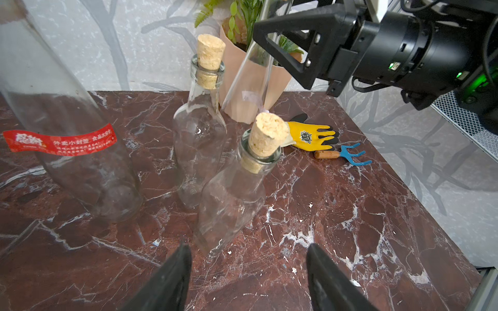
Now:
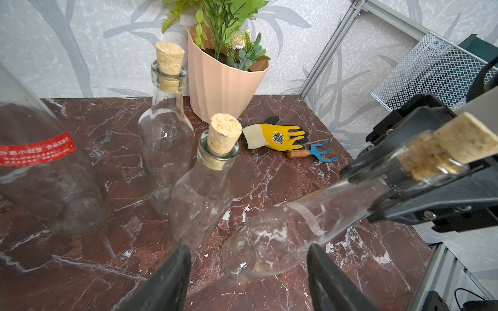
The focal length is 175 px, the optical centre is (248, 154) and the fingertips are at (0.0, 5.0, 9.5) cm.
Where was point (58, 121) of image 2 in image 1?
[101, 113]
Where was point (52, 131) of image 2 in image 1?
[96, 123]
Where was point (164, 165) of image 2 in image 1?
[194, 159]
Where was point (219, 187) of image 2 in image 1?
[253, 190]
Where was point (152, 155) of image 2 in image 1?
[183, 149]
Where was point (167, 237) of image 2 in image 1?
[193, 230]
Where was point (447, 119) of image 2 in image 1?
out of view
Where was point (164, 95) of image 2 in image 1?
[201, 90]
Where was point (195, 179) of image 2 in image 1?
[229, 180]
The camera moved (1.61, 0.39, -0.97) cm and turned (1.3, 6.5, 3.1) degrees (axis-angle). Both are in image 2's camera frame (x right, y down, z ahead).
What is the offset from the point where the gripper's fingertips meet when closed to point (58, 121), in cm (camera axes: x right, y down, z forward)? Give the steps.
In image 1: (101, 113)
Lens distortion: small
Corrected for the turn = (101, 113) rotated by (-1.3, -6.5, -3.1) degrees = (62, 122)
Parallax in x = 62 - 58 = 4 px, too small to triangulate
Depth ≈ 16.6 cm
Right of the camera ≈ -18.1 cm
Down from the camera ≈ -2.9 cm
From the fingertips = (right, down, depth) - fingertips = (-18.1, -2.9, 16.6) - (0.0, 5.0, 9.5) = (-18.1, -7.9, 7.1) cm
Between the fingers? no
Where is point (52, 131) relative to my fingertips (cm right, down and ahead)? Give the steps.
In image 1: (96, 123)
Lens distortion: small
Corrected for the turn = (96, 123) rotated by (-1.3, -6.5, -3.1) degrees = (56, 133)
Parallax in x = 56 - 52 = 4 px, too small to triangulate
Depth ≈ 15.7 cm
Right of the camera ≈ -17.6 cm
Down from the camera ≈ -1.9 cm
From the fingertips = (right, down, depth) - fingertips = (-17.6, -1.9, 15.7) - (0.0, 5.0, 9.5) = (-17.6, -6.9, 6.2) cm
Between the fingers? no
